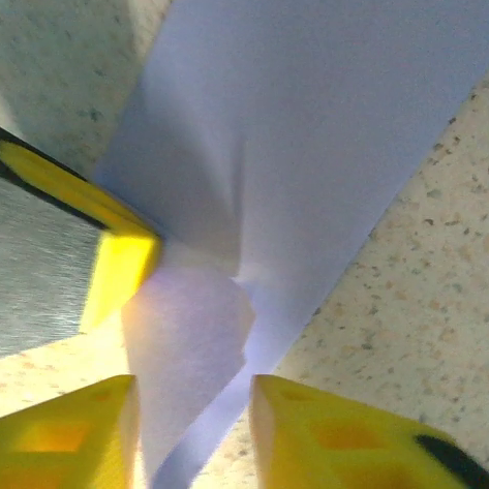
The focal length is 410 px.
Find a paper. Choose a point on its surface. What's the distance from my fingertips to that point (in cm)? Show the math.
Where the fingertips would meet: at (194, 395), depth ≈ 9.3 cm
Paper: at (282, 114), depth ≈ 13.2 cm
Ahead = object depth - fingertip depth = 13.2 - 9.3 = 3.9 cm
Right of the fingertips ≈ 2.9 cm
Down from the fingertips ≈ -7.7 cm
Straight-line distance = sqrt(ahead^2 + right^2 + down^2) = sqrt(3.9^2 + 2.9^2 + (-7.7)^2) = 9.1 cm
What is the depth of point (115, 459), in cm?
7.5
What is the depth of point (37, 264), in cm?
10.7
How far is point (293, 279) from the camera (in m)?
0.13
